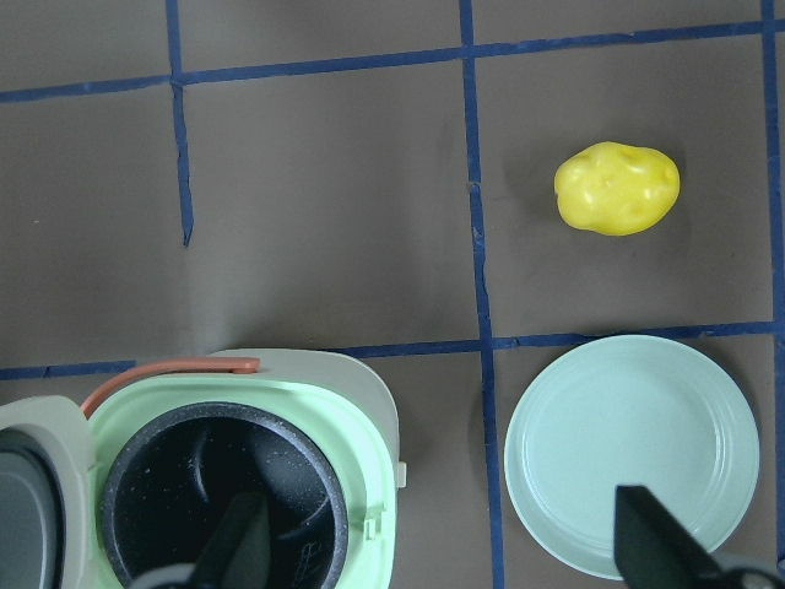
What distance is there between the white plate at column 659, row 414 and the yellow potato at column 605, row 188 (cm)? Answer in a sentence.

Going straight from the white plate at column 659, row 414 to the yellow potato at column 605, row 188 covers 19.4 cm.

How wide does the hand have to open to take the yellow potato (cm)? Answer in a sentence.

From the image, the width of the yellow potato is estimated at 8.9 cm.

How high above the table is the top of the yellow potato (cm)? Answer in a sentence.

The top of the yellow potato is 5.1 cm above the table.

